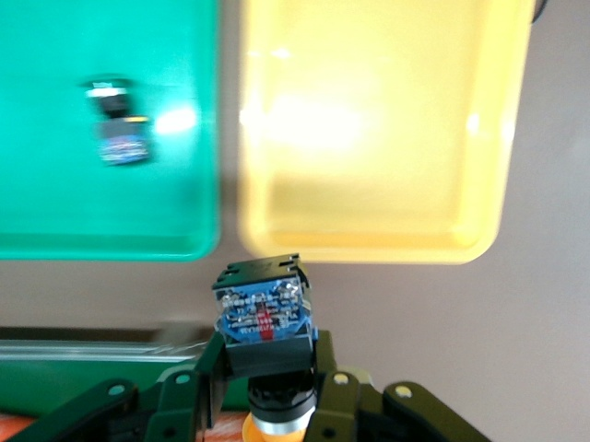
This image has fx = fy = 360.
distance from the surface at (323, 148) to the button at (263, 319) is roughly 25.8 cm
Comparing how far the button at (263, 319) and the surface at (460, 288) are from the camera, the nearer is the button at (263, 319).
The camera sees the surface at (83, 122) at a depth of 33.8 cm.
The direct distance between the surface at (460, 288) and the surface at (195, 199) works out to 31.6 cm.
